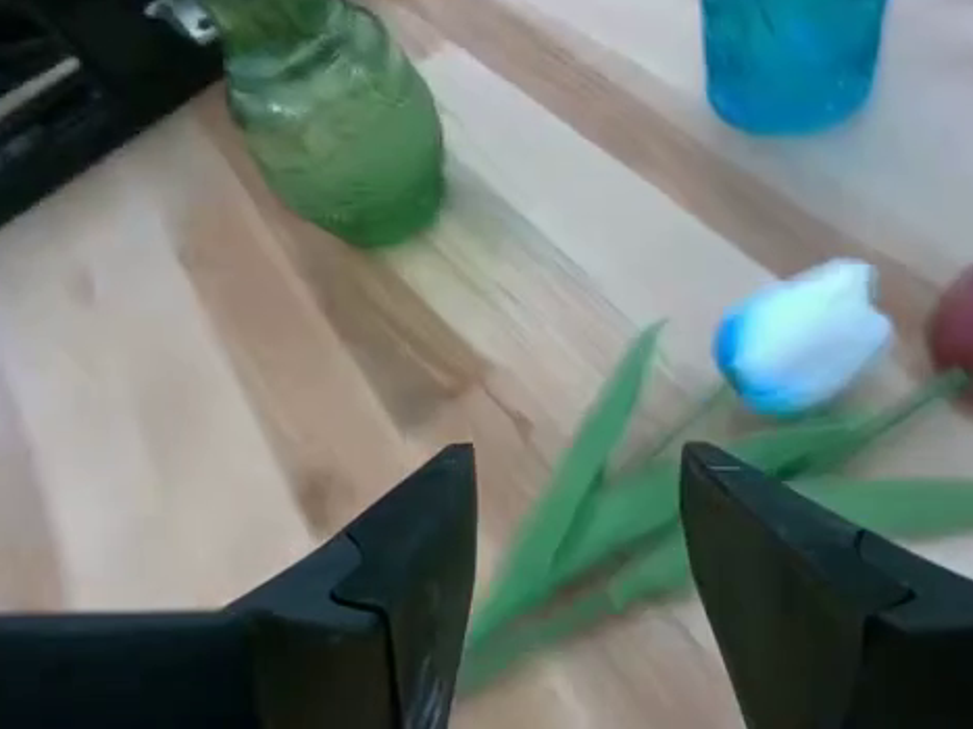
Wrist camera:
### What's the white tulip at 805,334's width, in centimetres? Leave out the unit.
4.2

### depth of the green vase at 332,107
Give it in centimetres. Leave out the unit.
22.6

